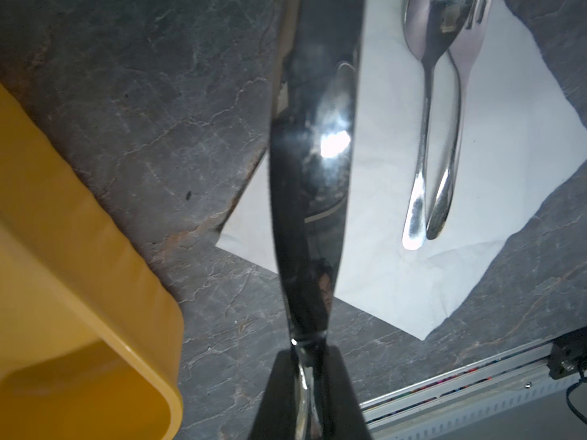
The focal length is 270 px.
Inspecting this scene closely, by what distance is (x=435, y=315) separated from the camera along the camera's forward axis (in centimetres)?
23.4

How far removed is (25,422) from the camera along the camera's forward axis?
19.5cm

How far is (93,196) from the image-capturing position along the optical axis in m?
0.149

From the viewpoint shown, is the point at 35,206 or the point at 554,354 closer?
the point at 35,206

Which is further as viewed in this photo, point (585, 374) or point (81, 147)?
point (585, 374)

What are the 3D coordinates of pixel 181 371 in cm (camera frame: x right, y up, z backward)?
(-9.2, -11.7, -23.4)

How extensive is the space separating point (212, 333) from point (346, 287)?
0.110 metres

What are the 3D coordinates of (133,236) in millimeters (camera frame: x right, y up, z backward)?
(-97, -9, -171)

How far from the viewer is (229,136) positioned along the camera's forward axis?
0.151 metres

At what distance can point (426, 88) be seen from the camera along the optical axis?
0.494ft

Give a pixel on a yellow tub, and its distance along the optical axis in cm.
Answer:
(34, 265), 9.8 cm

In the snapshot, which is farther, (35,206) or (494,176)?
(494,176)

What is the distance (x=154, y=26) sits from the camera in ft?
0.406

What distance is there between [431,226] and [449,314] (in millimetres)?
95

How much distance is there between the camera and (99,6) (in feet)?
0.387

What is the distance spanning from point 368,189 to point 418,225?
51 mm

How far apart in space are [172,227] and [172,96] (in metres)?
0.072

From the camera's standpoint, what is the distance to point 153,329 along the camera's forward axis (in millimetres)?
148

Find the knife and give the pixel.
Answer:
(312,161)
